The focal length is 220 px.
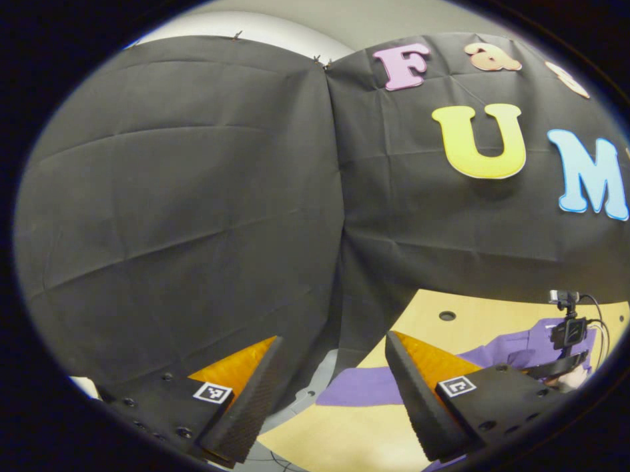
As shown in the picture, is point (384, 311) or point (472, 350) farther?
point (384, 311)

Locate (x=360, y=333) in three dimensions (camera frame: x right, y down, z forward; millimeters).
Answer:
(268, 666, 1144)

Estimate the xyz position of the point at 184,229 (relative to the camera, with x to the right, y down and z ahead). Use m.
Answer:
(-0.424, -0.028, 0.599)

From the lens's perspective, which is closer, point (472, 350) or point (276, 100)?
point (472, 350)

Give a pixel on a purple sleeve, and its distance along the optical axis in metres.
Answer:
(364, 386), 0.348 metres

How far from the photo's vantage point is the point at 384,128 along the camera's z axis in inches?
32.88

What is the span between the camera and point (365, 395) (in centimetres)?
31.9

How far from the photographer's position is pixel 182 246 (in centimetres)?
59.3

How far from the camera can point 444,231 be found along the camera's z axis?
2.330 ft

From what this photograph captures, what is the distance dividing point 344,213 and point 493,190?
2.402 feet

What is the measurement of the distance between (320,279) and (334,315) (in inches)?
13.21

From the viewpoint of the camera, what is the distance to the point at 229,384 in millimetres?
74

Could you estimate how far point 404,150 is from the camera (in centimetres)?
78.6

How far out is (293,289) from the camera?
0.90 m

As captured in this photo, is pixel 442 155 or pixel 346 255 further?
pixel 346 255

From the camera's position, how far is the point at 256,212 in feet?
2.58

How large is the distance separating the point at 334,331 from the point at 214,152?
1227mm

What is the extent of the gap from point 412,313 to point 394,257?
34.8 centimetres
